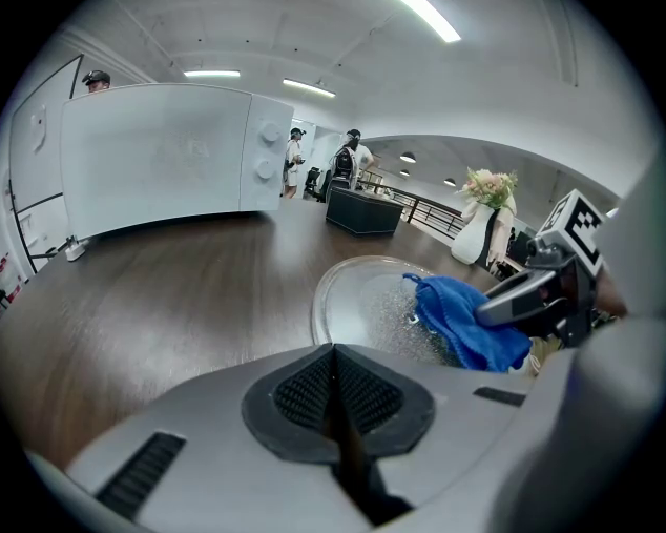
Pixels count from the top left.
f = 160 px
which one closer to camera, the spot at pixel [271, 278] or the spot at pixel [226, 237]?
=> The nearer one is the spot at pixel [271, 278].
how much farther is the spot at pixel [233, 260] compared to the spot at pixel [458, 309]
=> That's about 5.1 centimeters.
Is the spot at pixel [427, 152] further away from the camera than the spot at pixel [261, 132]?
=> yes
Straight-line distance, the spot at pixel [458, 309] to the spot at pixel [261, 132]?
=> Estimated: 42.2 centimeters.
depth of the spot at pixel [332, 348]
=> About 10.0 centimeters.
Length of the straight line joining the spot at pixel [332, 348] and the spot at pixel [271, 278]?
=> Straight line: 11.8 centimeters.
